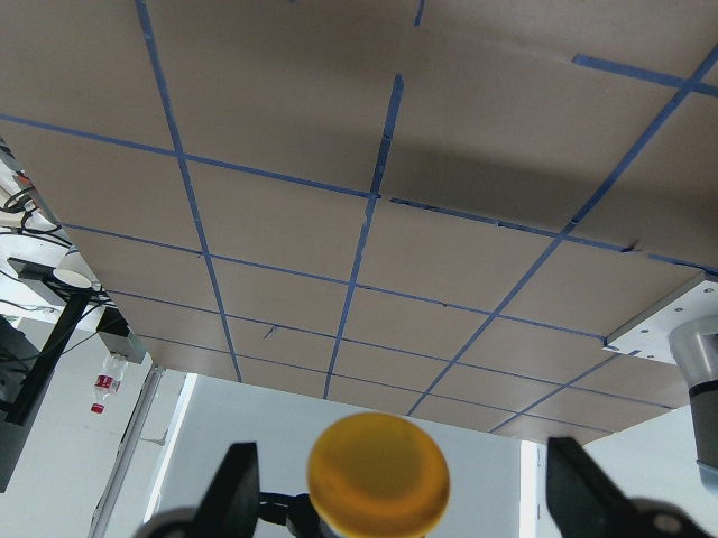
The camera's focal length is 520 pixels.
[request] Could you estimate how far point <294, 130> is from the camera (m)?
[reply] about 0.565 m
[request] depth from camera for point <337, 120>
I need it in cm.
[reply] about 54.4 cm
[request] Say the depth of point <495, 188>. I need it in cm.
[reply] about 59.4 cm
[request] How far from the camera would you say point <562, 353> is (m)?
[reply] about 0.953 m
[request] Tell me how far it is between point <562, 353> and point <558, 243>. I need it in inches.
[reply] about 14.2 in
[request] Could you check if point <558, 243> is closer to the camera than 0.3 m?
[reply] no
